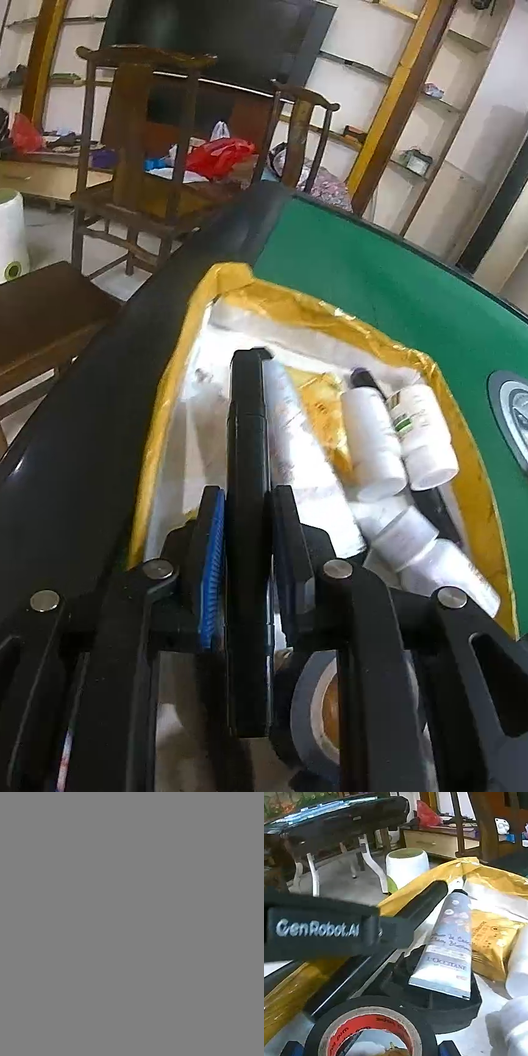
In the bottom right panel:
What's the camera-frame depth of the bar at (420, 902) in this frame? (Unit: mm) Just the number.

176

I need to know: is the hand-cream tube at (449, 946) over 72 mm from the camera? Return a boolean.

True

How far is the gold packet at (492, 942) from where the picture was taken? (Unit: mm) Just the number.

181

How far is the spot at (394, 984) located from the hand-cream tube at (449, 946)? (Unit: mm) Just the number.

42

